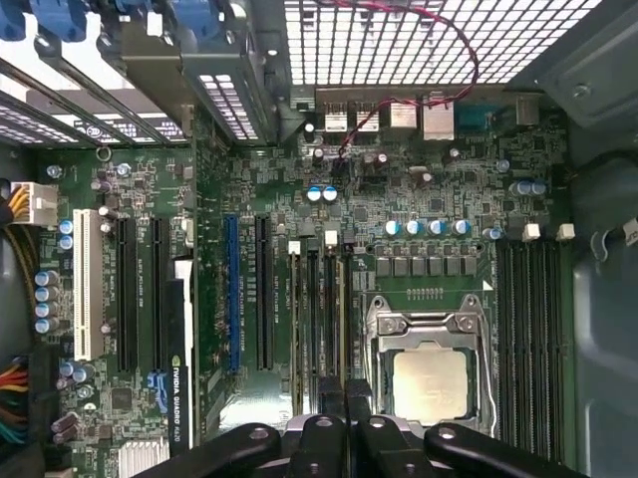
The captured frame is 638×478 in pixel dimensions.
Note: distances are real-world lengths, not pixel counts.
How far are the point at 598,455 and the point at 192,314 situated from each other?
0.786 ft

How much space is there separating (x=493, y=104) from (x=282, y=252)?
14.9 centimetres

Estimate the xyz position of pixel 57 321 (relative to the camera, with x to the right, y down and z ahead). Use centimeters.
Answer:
(-15.4, 4.5, 23.2)

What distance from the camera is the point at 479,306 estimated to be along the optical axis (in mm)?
237

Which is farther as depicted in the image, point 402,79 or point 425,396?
point 425,396

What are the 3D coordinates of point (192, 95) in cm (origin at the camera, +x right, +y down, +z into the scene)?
(-5.0, -6.1, 15.9)

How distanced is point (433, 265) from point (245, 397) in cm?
13.6

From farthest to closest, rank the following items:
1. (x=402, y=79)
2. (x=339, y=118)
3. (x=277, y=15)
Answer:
(x=339, y=118)
(x=402, y=79)
(x=277, y=15)

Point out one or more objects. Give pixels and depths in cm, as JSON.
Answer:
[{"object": "socket", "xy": [431, 383], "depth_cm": 22.9}]

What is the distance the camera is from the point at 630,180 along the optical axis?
194 mm

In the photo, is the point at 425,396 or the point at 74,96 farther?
the point at 425,396

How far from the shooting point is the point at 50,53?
0.423 feet

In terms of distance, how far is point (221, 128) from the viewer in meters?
0.204

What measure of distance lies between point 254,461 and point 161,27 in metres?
0.133

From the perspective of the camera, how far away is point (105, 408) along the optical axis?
9.19 inches

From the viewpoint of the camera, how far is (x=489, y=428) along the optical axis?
0.762 feet

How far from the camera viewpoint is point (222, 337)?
20.5cm

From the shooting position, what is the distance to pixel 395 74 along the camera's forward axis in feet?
0.627
